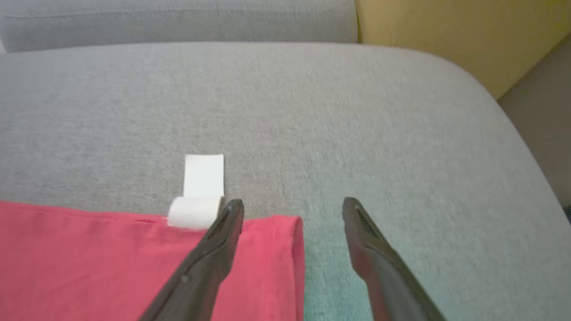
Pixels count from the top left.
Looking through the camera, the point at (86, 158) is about 163 millimetres away.
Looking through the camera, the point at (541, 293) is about 147 millimetres away.
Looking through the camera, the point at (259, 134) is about 188 millimetres away.
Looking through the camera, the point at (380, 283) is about 68 millimetres away.
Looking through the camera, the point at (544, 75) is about 411 millimetres away.
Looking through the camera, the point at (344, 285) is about 135 millimetres away.
